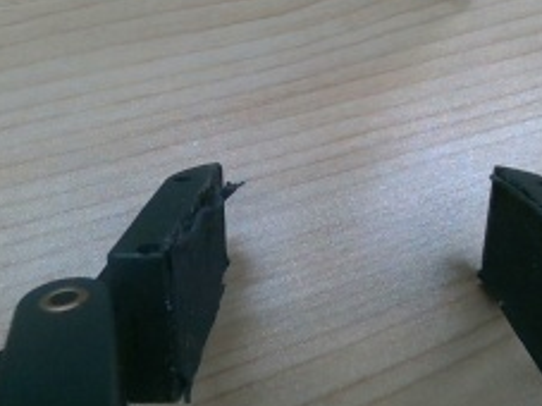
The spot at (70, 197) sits 5 in from the camera.
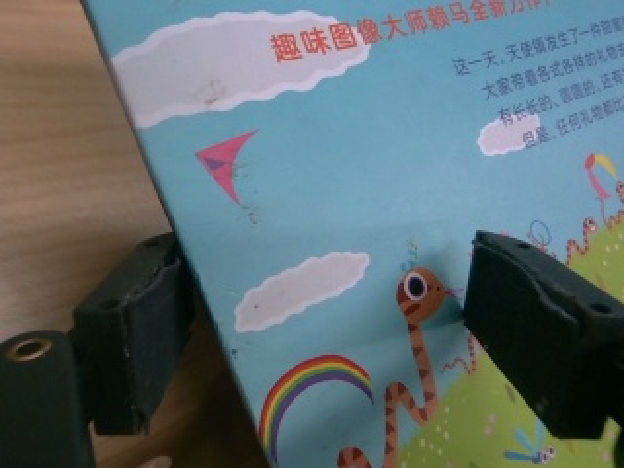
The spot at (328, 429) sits 3 in from the camera.
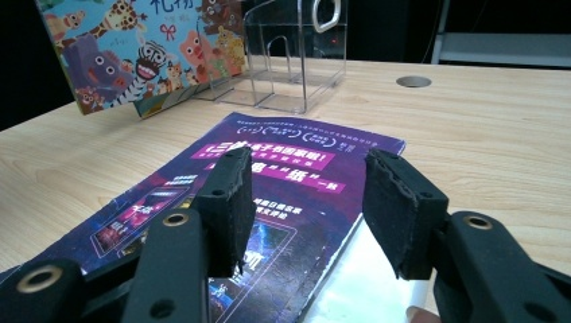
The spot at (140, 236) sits 7 in from the camera.
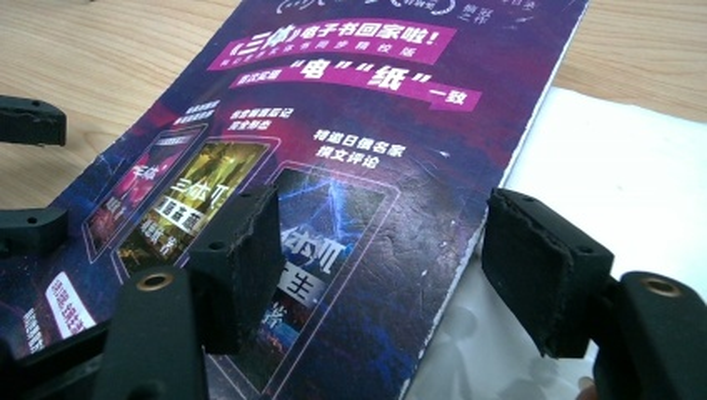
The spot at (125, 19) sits 10 in from the camera.
